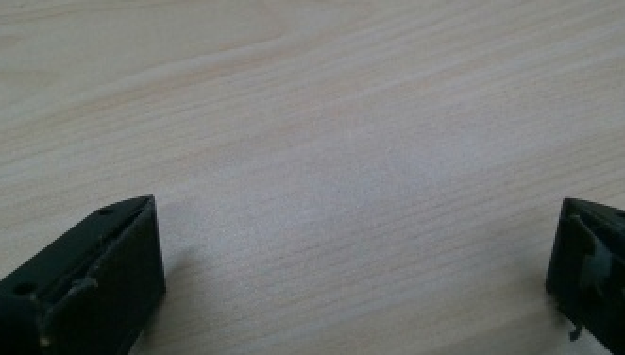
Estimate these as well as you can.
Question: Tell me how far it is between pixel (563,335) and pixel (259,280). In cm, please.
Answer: 7.4 centimeters

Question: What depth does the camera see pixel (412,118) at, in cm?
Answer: 12.3 centimeters

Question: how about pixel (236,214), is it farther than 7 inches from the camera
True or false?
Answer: false

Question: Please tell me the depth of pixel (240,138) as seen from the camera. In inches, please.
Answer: 4.8 inches

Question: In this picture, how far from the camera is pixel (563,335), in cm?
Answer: 9.4 centimeters

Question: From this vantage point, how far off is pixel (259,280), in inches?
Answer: 4.0 inches

